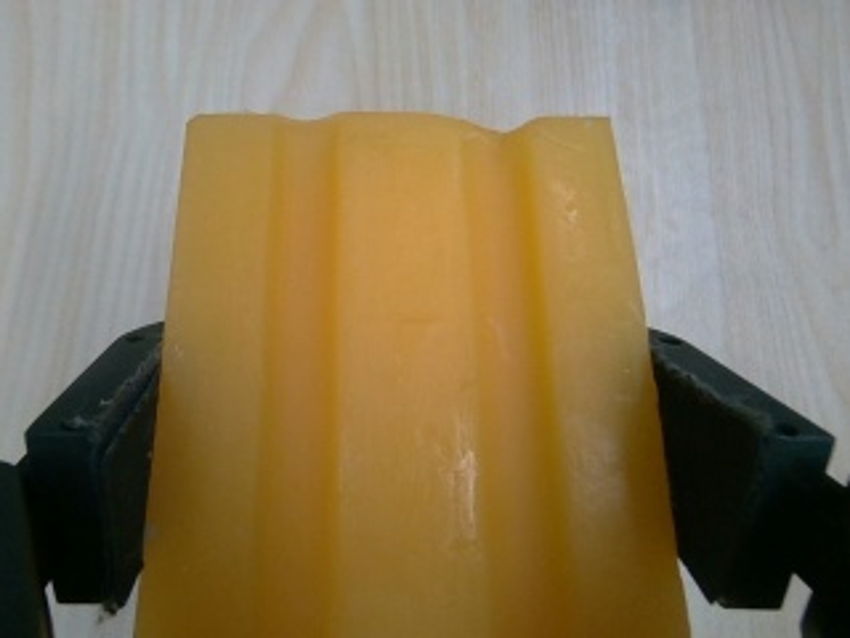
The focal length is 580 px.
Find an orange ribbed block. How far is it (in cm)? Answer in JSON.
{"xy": [410, 485], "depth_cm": 7.3}
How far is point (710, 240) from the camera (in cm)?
18.7
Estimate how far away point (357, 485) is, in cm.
7.3
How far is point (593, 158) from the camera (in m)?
0.084
